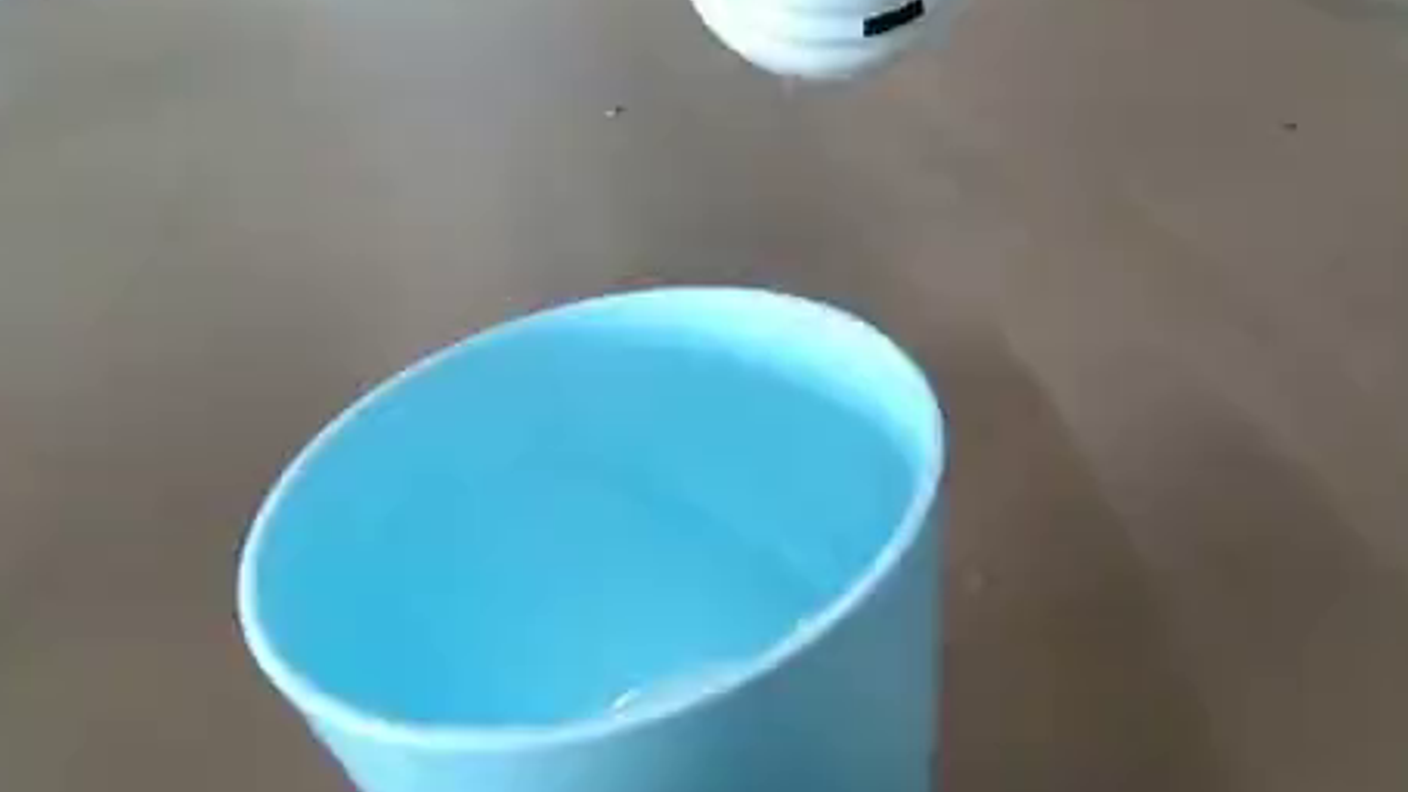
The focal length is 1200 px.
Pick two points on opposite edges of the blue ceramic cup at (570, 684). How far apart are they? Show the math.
Real size ≈ 7.0 cm
Opposite edges: (270, 675), (932, 696)
Size in the image = √((932 − 270)² + (696 − 675)²) = 662 px
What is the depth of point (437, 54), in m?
0.603
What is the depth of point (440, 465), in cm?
16.3
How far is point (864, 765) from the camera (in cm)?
12.8
